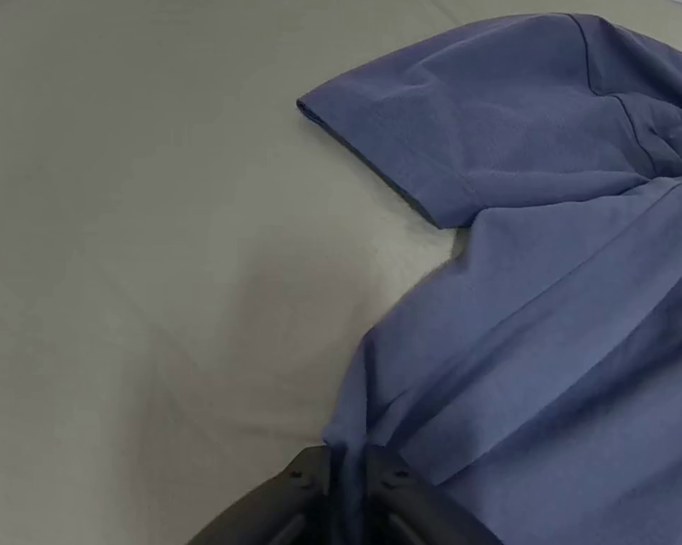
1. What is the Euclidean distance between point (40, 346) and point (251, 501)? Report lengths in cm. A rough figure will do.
11 centimetres
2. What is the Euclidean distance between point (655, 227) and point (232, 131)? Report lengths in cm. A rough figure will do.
21 centimetres
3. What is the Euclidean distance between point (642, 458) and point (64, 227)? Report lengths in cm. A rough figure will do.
25 centimetres
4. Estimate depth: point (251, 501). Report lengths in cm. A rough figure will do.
8 centimetres
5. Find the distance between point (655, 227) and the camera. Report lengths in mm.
151 millimetres
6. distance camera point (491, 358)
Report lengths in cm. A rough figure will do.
13 centimetres
